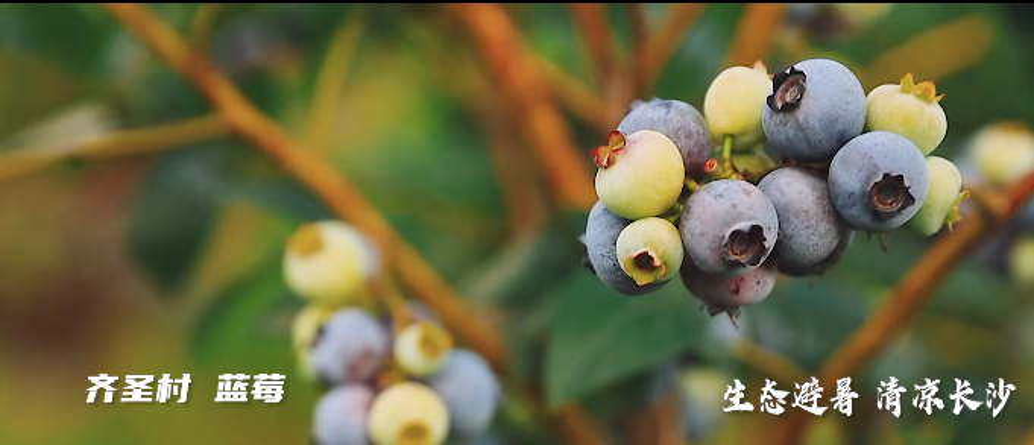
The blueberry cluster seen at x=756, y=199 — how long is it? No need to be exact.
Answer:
about 5 cm
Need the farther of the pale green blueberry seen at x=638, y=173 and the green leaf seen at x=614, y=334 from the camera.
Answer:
the green leaf
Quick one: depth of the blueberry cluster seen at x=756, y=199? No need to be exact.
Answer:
about 18 cm
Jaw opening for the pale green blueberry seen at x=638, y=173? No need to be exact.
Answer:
about 1 cm
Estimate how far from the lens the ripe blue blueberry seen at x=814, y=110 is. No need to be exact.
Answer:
about 19 cm
